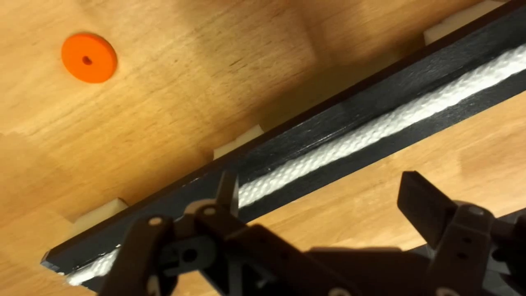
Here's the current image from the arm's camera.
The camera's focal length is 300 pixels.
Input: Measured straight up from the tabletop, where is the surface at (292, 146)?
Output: Its height is 5.8 cm.
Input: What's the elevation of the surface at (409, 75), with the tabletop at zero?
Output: Its height is 5.7 cm.
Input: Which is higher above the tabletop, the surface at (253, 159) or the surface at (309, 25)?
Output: The surface at (253, 159) is higher.
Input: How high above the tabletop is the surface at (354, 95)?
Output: It's 5.7 cm up.
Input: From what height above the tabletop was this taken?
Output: It's 24.9 cm up.
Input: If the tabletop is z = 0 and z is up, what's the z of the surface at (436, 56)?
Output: Its height is 5.7 cm.
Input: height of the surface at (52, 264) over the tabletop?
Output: Its height is 6.0 cm.
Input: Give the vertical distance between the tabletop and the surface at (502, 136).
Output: Its height is 0.0 cm.
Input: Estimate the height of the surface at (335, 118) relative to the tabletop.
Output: Its height is 5.7 cm.
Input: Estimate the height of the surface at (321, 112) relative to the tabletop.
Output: Its height is 5.6 cm.
